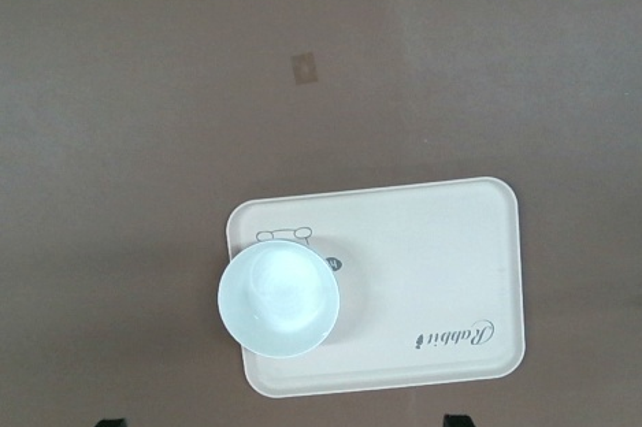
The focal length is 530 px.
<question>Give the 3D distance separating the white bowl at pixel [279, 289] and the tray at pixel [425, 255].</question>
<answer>16 centimeters</answer>
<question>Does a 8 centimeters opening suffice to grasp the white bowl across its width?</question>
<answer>no</answer>
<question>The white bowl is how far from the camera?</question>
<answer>56 centimeters</answer>
